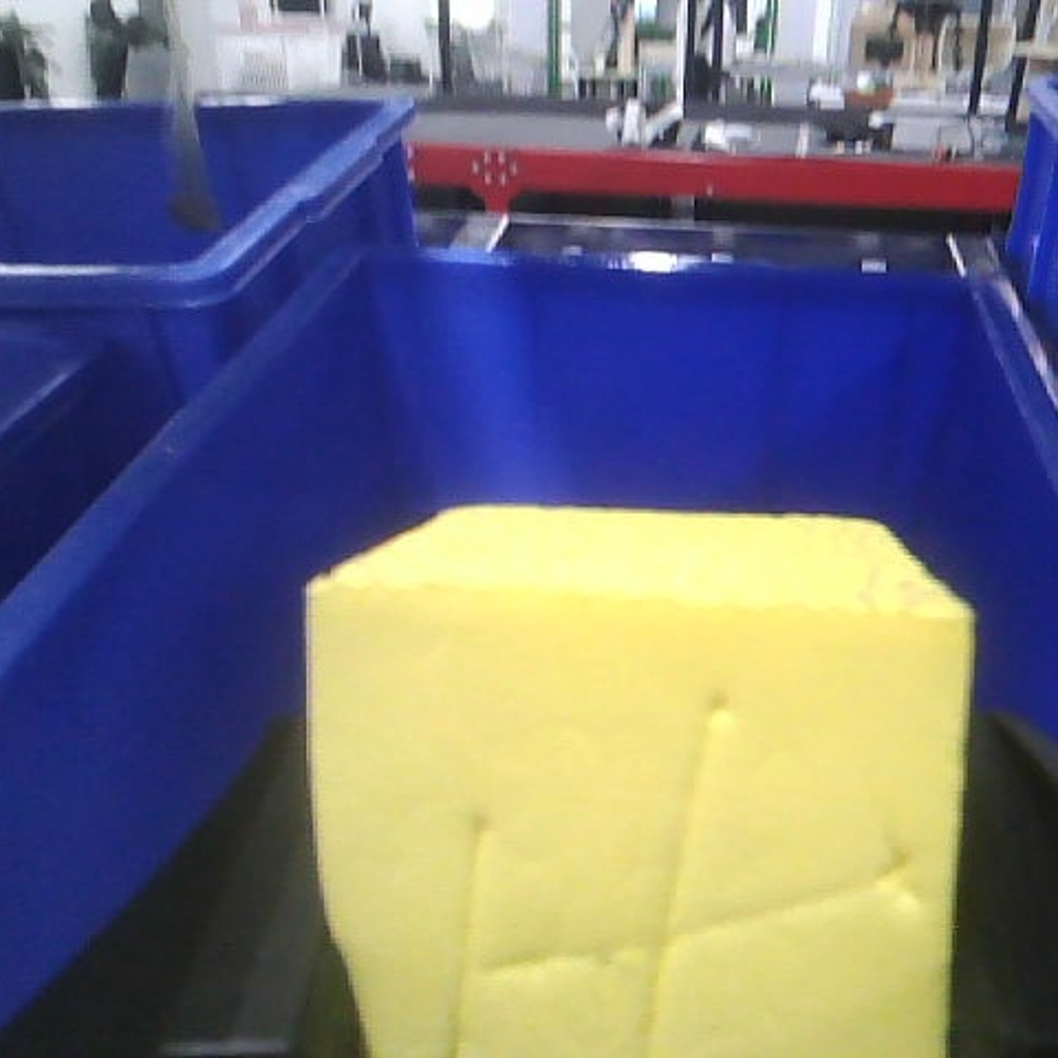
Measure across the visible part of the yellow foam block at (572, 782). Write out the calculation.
Actual size ≈ 5.1 cm
Opposite edges: (314, 782), (962, 782)
Apparent size = 962 - 314 = 648 px
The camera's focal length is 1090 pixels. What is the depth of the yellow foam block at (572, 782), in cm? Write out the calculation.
Depth = focal length · actual size / apparent size = 1090 · 5.1 / 648 = 8.6 cm
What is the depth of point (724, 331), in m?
0.603
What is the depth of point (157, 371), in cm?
51.9
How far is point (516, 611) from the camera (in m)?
0.082
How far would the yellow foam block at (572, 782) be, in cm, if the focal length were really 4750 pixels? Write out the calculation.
Depth = focal length · actual size / apparent size = 4750 · 5.1 / 648 = 37.4 cm
